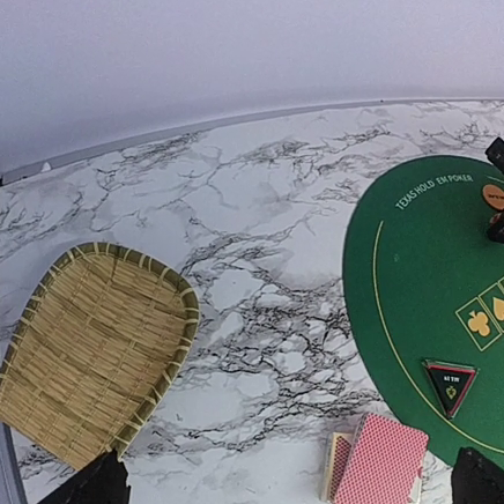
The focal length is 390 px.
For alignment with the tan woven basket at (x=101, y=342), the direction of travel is left.
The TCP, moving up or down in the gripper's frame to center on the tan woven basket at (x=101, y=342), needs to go 11.6 cm down.
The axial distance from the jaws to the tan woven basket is 22.6 cm.
